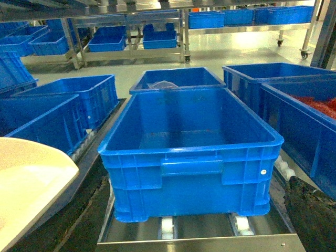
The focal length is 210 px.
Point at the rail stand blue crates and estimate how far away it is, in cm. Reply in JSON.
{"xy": [191, 151], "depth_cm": 34.3}
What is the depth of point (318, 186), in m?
0.49
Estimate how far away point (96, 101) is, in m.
0.88
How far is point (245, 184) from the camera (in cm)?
38.1
